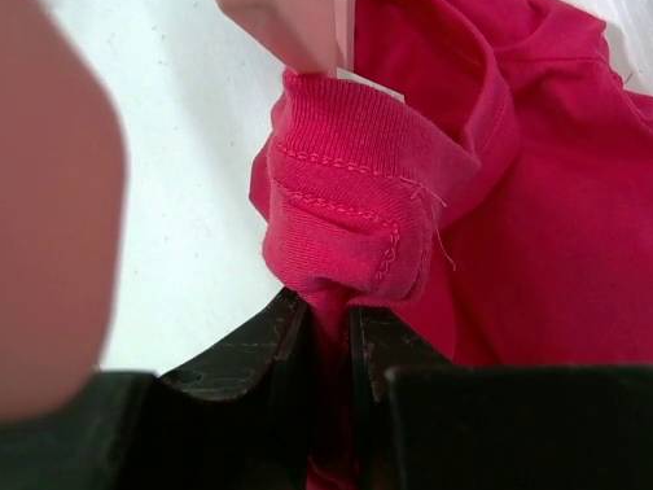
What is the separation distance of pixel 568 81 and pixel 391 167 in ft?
0.441

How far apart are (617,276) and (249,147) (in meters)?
0.246

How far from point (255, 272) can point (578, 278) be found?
0.773ft

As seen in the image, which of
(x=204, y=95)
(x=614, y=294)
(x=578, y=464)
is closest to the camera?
(x=578, y=464)

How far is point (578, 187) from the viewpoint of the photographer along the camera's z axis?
20.9 centimetres

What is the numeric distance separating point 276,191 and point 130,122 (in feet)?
1.186

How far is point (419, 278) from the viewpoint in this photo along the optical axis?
0.123 metres

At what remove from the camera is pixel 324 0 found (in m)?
0.103

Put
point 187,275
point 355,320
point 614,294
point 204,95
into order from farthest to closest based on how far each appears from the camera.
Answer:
point 187,275 > point 204,95 > point 614,294 > point 355,320

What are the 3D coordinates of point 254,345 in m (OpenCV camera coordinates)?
(-0.013, 0.018, 0.091)

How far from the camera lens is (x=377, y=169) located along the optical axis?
0.372 feet

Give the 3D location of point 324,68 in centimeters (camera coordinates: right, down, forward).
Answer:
(0.0, -3.8, 10.7)

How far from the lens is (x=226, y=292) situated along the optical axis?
16.07 inches

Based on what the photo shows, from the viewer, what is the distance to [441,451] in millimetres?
30

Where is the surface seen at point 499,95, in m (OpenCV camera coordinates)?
(0.073, -0.063, 0.208)

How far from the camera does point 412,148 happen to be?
12.0 cm

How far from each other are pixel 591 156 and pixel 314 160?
154 millimetres

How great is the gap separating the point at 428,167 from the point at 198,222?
0.309 m

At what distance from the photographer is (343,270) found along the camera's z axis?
0.112 meters

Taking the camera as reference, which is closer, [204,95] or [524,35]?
[524,35]

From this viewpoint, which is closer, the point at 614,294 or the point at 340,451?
the point at 340,451

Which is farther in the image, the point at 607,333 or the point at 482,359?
the point at 482,359

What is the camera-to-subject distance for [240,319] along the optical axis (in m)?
0.406
